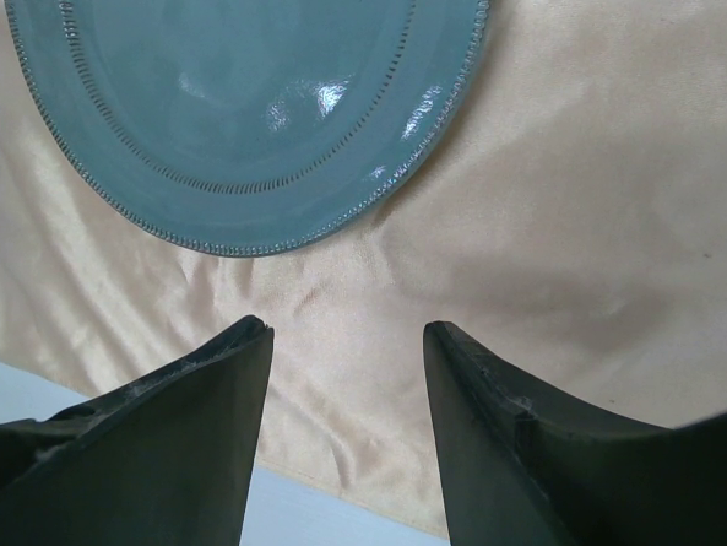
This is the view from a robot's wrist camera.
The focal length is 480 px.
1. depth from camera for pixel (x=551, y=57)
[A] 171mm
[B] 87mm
A
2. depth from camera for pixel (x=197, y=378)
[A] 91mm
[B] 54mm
A
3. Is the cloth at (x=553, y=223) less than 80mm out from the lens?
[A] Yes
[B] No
B
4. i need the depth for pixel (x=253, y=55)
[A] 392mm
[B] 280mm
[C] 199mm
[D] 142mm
C
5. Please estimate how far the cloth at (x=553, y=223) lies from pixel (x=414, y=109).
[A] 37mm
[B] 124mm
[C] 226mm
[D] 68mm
D
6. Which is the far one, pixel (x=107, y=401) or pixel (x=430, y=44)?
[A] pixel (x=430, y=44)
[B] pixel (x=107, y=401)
A
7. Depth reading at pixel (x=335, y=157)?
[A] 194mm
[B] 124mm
A
